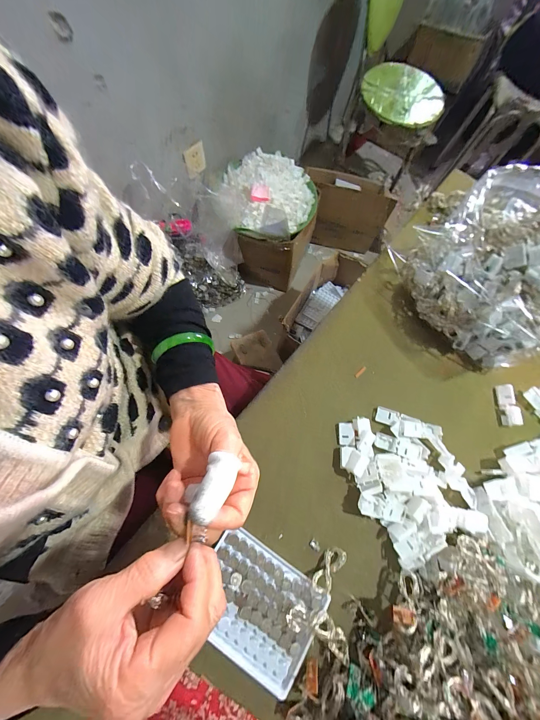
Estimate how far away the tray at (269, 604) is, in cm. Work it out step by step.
Edge pixels: (228, 531), (282, 701)
True size ≈ 18.2 cm
Size in the image = √((282 - 228)² + (701 - 531)²) = 178 px
Focal length ≈ 260 px
Depth = focal length · true size / size in the image = 260 · 18.2 / 178 = 26.6 cm
